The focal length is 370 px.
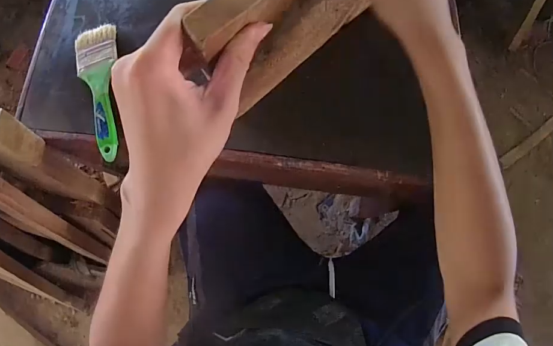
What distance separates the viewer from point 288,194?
1130 mm

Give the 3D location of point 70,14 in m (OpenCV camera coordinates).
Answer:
(-0.310, -0.253, 0.471)

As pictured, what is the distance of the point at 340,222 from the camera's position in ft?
3.710

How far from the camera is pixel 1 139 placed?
36.6 cm

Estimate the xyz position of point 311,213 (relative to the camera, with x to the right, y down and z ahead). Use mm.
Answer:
(109, 125, 1145)

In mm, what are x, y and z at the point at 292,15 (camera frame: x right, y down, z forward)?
(16, -127, 280)

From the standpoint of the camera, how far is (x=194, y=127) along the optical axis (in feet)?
0.741

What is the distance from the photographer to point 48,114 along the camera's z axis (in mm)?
445

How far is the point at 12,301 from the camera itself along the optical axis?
1048 mm

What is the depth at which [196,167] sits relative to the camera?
9.58 inches

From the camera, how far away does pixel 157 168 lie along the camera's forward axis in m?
0.233

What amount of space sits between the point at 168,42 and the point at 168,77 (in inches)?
0.85

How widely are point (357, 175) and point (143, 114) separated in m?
0.283

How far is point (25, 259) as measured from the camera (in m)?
0.759
